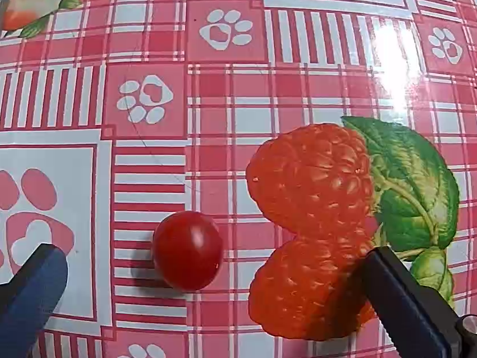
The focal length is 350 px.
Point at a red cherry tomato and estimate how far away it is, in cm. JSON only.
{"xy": [185, 239], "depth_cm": 9.5}
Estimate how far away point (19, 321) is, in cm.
7.4
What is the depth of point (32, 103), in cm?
12.3
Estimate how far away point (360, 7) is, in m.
0.133
